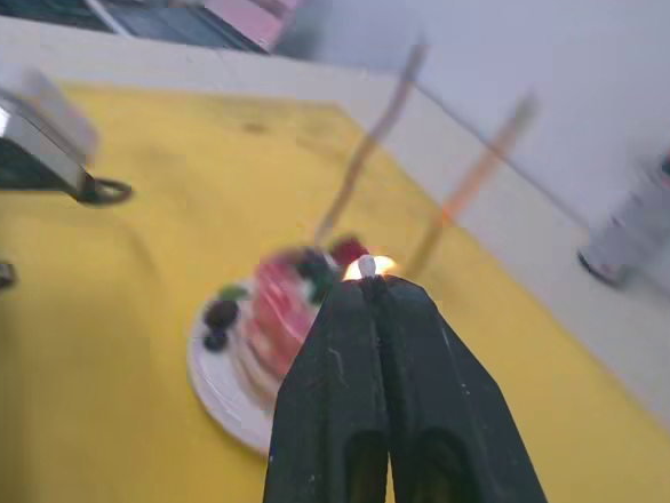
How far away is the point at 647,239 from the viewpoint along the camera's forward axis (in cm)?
47.5

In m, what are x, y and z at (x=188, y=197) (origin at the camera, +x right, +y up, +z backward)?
(-0.113, 0.042, -0.343)

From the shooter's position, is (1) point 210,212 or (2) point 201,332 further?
(1) point 210,212

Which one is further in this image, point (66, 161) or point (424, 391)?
point (66, 161)

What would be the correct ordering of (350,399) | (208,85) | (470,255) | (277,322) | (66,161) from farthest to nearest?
(208,85) > (470,255) > (277,322) > (66,161) > (350,399)

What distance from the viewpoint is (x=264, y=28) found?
3.472 feet

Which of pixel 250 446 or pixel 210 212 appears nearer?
pixel 250 446

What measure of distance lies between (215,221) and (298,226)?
0.219 ft

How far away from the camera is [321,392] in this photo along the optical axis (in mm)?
64

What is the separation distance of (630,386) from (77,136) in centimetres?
44.0

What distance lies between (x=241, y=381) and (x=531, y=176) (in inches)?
23.49

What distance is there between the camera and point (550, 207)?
2.027 ft

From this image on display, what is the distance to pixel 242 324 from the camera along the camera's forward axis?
22.5 cm

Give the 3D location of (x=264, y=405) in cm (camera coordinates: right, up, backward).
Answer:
(-3.5, -7.5, -22.0)

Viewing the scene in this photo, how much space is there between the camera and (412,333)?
0.237 ft

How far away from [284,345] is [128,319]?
0.327 ft

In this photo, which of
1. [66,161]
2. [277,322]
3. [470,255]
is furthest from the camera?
[470,255]

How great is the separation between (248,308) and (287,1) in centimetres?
102.5

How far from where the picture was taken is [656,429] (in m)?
0.335

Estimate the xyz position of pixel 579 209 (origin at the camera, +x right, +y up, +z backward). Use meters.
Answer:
(0.343, 0.059, -0.624)

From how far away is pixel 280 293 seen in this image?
206mm

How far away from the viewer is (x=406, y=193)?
1.547ft
